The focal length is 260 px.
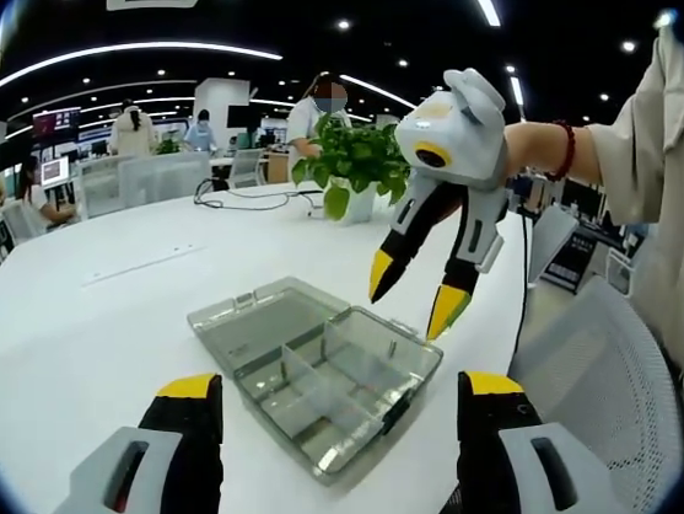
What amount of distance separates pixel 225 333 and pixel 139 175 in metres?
0.992

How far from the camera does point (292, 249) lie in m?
0.536

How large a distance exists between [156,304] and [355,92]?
19.921 ft

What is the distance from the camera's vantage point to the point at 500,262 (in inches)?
23.32

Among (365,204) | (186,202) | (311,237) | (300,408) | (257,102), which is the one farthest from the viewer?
(257,102)

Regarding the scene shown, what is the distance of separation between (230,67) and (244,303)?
227.93 inches

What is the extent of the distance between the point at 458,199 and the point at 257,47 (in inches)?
192.65

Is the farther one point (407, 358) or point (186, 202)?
point (186, 202)

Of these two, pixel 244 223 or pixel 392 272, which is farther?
pixel 244 223

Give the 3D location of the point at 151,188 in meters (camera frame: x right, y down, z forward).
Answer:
(-0.802, -0.293, 0.850)

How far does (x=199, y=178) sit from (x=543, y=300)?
2938mm

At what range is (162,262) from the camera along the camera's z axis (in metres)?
0.421

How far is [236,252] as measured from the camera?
49.3 cm

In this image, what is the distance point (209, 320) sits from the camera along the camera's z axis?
0.266m

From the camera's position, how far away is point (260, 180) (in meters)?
3.393

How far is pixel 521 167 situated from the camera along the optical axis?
0.183m

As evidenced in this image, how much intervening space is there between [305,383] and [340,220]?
1.775 feet

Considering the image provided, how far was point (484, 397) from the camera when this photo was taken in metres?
0.078

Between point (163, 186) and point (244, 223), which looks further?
point (163, 186)

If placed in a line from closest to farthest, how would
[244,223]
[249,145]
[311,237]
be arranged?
[311,237] < [244,223] < [249,145]

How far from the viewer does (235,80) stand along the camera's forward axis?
4.286 metres

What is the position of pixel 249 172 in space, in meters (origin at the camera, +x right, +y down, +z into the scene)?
(-1.127, -1.040, 2.927)

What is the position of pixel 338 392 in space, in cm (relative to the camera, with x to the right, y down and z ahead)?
(-0.2, 10.2, 17.5)
